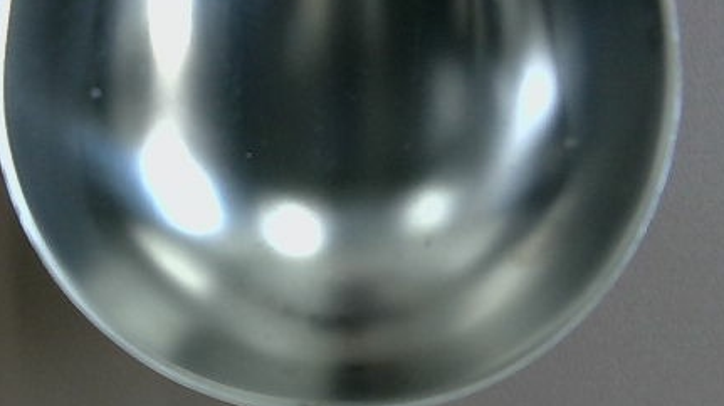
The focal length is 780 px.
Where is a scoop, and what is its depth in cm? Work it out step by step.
Position in the image: (336, 128)
Endpoints: (54, 276), (615, 276)
Span in the image = 615 - 54 = 561 px
Real span ~ 9.4 cm
Distance from the camera = focal length * real span / span in the image = 780 * 9.4 / 561 = 13.1 cm
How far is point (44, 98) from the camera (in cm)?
12.5
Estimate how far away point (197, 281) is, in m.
0.13
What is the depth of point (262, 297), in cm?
12.7
